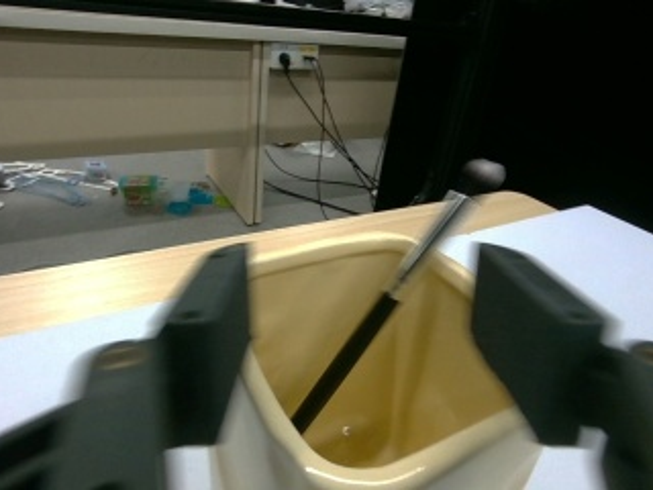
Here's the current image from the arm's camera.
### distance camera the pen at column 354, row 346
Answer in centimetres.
approximately 15 centimetres

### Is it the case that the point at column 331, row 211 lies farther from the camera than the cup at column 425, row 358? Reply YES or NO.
YES

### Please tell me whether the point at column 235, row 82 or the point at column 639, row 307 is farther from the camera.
the point at column 235, row 82

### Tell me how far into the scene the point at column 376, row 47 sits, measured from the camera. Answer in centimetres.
approximately 153 centimetres

